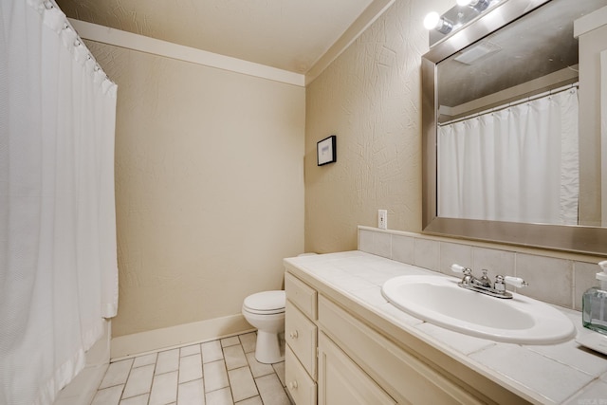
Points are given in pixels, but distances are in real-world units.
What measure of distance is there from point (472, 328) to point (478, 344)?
0.04 m

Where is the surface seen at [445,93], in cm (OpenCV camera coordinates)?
(65, -50, 111)

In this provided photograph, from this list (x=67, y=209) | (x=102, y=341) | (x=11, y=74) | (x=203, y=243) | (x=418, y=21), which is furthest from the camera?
(x=203, y=243)

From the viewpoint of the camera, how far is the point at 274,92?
2.29 m

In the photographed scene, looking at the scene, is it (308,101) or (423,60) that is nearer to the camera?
(423,60)

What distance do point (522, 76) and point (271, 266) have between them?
208 cm

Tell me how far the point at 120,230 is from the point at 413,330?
2040mm

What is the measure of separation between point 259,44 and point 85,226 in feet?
5.67

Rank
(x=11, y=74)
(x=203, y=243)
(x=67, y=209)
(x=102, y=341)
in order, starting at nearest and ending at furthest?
(x=11, y=74) → (x=67, y=209) → (x=102, y=341) → (x=203, y=243)

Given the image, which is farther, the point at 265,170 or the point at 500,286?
the point at 265,170

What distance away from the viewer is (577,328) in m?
0.60

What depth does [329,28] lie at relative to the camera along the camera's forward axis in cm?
177

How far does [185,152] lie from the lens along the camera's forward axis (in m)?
1.98

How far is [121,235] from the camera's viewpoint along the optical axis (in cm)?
180

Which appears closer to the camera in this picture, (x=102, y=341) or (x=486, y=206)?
(x=486, y=206)

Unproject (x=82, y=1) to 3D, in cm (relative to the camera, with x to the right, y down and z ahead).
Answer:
(-138, -126, 150)

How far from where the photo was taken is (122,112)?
181 cm

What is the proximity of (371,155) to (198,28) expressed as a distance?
1552 millimetres

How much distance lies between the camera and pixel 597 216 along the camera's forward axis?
0.68 meters

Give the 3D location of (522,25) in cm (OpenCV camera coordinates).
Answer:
(77, -62, 84)

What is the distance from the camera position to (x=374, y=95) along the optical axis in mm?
1515

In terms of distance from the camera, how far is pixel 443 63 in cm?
110

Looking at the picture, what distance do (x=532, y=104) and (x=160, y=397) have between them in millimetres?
2273
